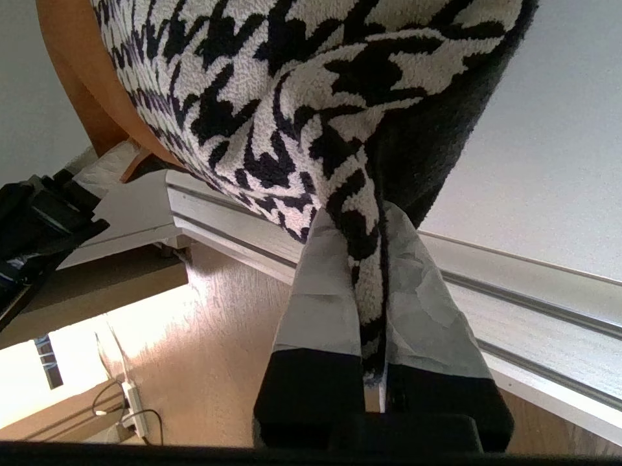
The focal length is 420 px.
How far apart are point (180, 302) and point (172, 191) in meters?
0.382

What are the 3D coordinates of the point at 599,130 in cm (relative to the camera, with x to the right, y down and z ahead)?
(13.6, -4.8, 19.2)

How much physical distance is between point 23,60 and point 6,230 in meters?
0.206

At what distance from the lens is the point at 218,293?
73.7 centimetres

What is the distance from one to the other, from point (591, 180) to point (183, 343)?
91.9cm

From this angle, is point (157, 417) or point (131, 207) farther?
point (157, 417)

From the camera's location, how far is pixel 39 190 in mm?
359

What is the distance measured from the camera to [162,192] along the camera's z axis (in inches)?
23.42

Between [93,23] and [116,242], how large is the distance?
1.170ft

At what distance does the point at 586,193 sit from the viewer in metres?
0.204

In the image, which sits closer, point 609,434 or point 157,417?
point 609,434

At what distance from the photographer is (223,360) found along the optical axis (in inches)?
31.64

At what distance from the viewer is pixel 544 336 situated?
0.801ft

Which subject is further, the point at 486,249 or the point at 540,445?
the point at 540,445

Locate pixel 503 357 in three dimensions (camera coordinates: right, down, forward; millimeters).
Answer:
(124, 80, 265)

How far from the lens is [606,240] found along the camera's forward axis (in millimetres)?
204

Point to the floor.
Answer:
(155, 332)

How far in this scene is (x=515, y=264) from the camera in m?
0.246
